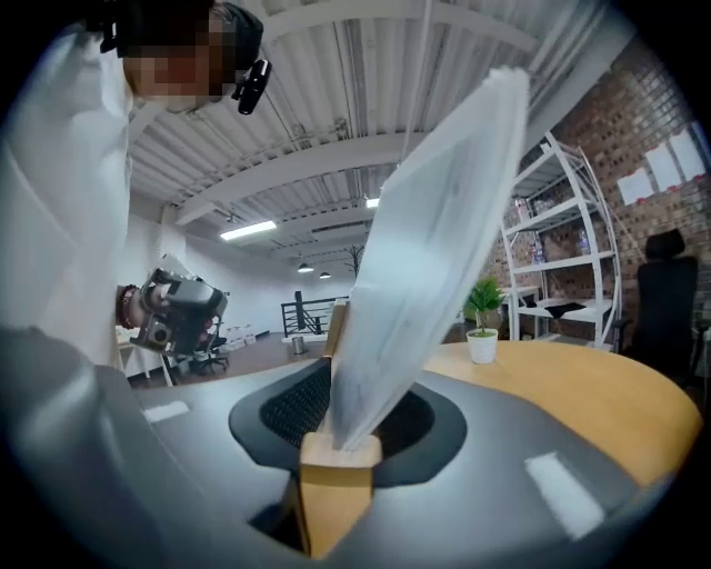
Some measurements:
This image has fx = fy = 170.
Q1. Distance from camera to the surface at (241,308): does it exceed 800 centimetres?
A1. nope

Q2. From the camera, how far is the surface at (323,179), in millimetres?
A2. Looks like 2913 millimetres.

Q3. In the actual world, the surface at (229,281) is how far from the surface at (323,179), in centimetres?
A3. I get 361.1 centimetres.

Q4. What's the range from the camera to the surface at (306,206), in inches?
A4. Estimated at 147.9 inches.

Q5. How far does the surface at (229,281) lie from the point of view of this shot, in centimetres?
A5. Its depth is about 397.9 centimetres.

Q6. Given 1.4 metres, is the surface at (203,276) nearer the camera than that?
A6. nope

